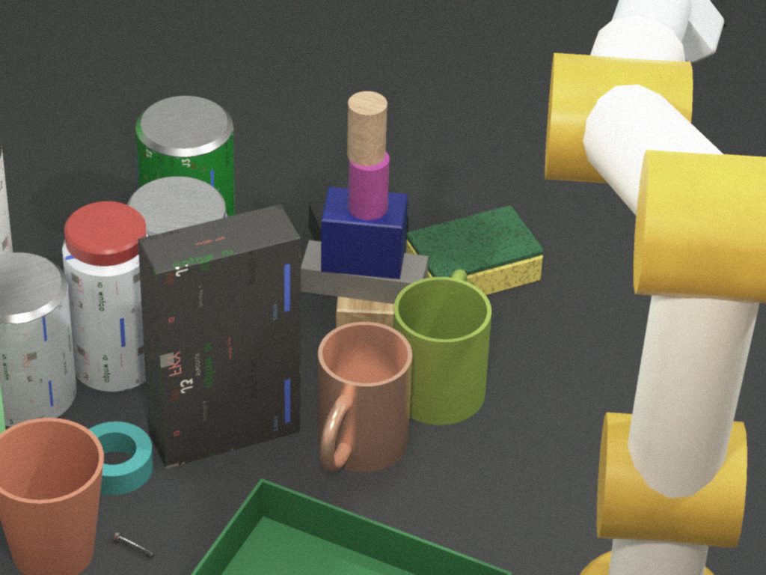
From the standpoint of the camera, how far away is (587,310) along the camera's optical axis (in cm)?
180.3

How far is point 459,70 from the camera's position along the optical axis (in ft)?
6.66

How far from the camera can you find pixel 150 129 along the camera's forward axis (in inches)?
70.01

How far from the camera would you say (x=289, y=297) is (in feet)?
5.27

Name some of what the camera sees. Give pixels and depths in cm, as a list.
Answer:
- box (221, 334): 160.2 cm
- cylinder (366, 128): 167.2 cm

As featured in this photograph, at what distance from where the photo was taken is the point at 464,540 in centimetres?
162.2

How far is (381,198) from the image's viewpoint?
171.3 cm

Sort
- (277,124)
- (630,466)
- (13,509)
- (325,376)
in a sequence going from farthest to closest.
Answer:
(277,124), (325,376), (13,509), (630,466)

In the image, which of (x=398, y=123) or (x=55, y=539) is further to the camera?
(x=398, y=123)

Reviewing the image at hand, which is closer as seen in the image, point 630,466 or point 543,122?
point 630,466

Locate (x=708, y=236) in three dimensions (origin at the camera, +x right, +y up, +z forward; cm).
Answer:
(17.1, 2.7, 123.8)

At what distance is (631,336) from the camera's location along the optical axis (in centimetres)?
178.2

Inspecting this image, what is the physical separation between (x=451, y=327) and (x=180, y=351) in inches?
9.10

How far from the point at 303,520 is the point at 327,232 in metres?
0.23

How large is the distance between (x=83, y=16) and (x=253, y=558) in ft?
2.17

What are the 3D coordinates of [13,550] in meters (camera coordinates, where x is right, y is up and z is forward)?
(-0.247, -0.176, 1.573)

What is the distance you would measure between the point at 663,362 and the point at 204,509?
428mm

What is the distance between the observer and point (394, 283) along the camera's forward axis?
175.2cm
